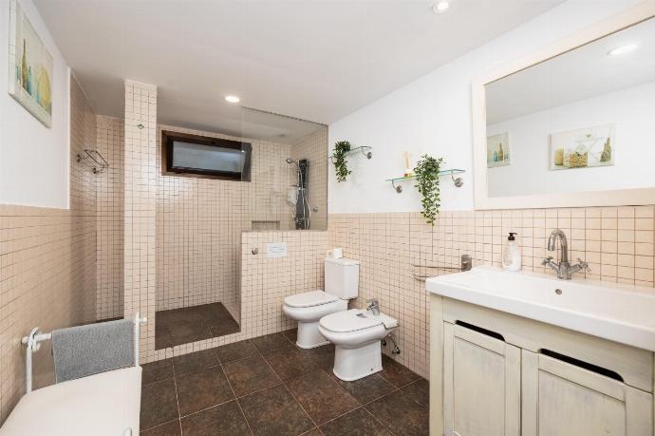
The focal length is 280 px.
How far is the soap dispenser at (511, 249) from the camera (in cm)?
153.6
